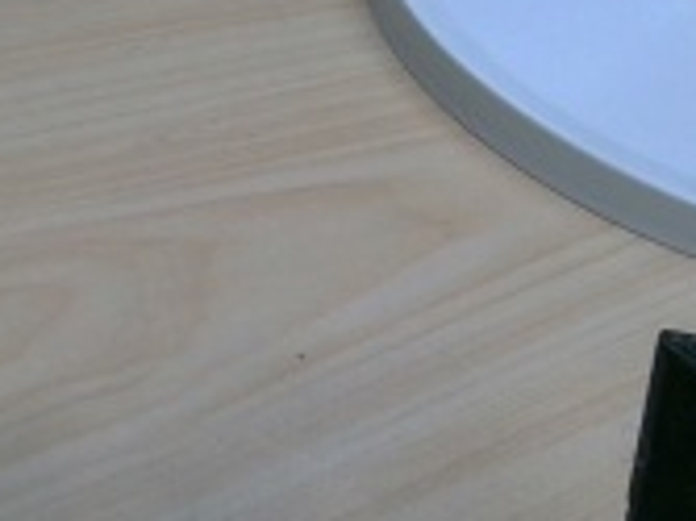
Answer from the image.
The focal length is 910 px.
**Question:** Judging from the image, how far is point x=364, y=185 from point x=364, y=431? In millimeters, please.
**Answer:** Somewhere around 66 millimeters.

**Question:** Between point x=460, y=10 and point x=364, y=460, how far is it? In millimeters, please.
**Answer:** ~134 millimeters

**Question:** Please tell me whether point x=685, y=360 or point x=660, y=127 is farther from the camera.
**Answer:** I think point x=660, y=127.

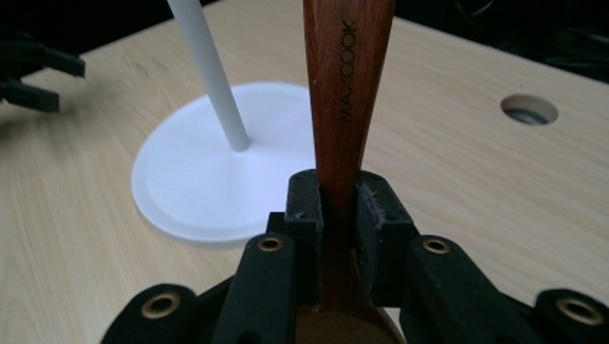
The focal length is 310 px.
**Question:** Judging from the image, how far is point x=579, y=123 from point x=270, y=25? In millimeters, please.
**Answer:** Somewhere around 415 millimeters.

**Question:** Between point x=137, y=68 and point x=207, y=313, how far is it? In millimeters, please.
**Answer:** ~491 millimeters

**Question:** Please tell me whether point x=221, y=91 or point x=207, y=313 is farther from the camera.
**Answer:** I think point x=221, y=91.

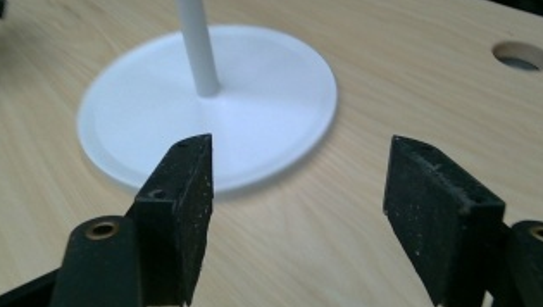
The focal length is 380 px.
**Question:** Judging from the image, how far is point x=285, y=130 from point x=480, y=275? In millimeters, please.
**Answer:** Somewhere around 203 millimeters.

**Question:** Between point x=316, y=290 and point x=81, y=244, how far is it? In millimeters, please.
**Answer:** ~166 millimeters

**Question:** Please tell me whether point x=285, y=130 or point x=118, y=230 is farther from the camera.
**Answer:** I think point x=285, y=130.

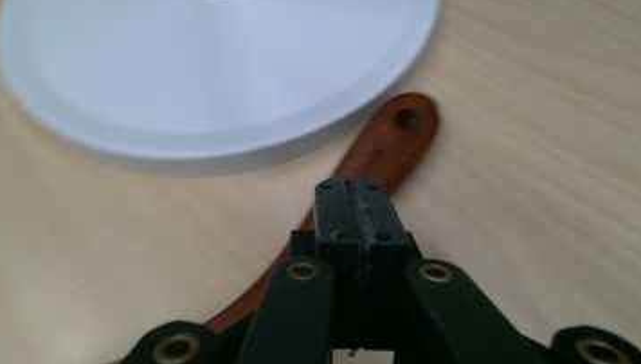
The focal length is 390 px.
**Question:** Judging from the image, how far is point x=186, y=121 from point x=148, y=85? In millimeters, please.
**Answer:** Somewhere around 27 millimeters.

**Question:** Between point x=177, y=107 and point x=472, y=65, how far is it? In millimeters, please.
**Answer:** ~126 millimeters

